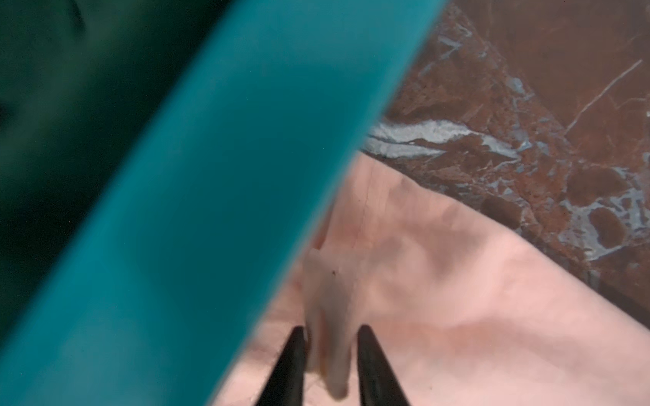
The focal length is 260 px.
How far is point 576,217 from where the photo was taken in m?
0.125

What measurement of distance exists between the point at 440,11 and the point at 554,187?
0.102m

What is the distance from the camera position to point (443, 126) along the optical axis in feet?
0.417

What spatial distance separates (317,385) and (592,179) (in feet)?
0.538

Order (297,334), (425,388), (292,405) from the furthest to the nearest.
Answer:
(425,388)
(297,334)
(292,405)

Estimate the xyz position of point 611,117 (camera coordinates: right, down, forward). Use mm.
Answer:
(149, -42, 129)

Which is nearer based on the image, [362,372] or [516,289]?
[362,372]

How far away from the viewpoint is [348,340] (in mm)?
116

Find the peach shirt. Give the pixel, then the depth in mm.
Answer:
(462,324), 117 mm

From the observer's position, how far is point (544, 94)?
129 mm

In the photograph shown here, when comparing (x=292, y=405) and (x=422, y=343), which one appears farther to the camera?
(x=422, y=343)

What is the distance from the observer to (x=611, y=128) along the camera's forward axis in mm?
129

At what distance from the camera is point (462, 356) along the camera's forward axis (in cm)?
11.4

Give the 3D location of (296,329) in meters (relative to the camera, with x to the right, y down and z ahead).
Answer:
(-0.010, 0.042, 0.092)

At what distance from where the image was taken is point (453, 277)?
116 mm

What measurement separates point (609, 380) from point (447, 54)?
0.161 metres

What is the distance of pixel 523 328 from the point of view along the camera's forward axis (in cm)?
11.7
